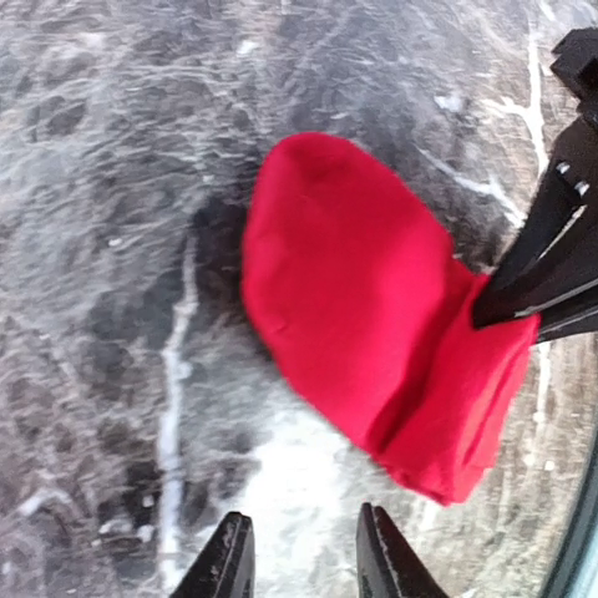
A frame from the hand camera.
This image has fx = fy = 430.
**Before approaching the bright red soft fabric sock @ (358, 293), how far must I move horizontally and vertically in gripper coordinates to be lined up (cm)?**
right by 1.6 / up by 3.5

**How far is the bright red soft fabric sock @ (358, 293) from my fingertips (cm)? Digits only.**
6.7

